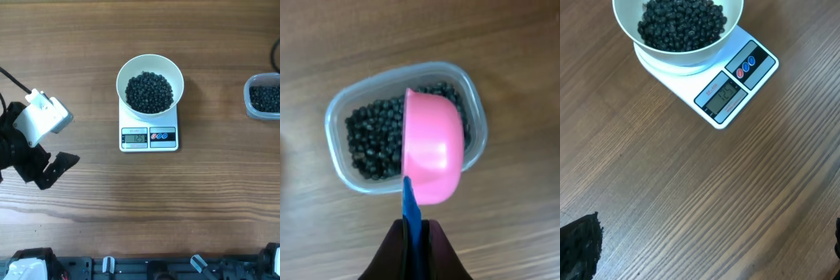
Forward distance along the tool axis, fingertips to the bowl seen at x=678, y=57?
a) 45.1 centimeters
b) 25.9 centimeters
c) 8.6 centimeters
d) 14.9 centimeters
b
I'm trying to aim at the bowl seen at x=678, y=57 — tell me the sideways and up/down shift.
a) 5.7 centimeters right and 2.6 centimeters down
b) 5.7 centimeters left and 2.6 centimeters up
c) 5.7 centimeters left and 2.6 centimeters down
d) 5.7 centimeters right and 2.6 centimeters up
b
